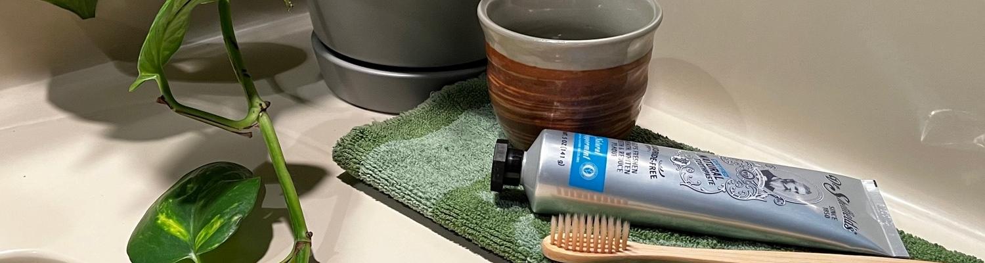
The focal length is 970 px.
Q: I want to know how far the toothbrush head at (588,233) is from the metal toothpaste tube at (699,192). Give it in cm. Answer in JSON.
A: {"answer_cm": 5.1}
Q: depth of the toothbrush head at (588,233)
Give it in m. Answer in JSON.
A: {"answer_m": 0.386}
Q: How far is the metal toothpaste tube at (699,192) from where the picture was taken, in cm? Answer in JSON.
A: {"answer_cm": 39.9}
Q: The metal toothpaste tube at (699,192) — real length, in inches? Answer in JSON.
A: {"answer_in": 6.6}
